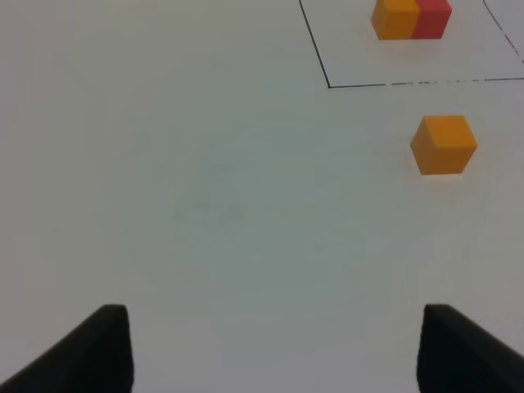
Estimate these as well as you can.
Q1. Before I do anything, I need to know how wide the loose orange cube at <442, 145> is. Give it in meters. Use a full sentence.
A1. The real-world width of the loose orange cube at <442, 145> is close to 0.063 meters.

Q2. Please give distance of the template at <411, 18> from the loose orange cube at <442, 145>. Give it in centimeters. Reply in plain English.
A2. Straight-line distance, the template at <411, 18> to the loose orange cube at <442, 145>: 21.4 centimeters.

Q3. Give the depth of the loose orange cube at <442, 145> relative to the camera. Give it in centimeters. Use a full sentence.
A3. Seen from the camera, the loose orange cube at <442, 145> lies at a depth of 45.6 centimeters.

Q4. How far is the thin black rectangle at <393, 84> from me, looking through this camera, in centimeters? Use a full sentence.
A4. The estimated depth of the thin black rectangle at <393, 84> from the camera is 56.1 centimeters.

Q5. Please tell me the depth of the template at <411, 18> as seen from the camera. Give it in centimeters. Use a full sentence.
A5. The z-distance from the camera to the template at <411, 18> is 59.2 centimeters.

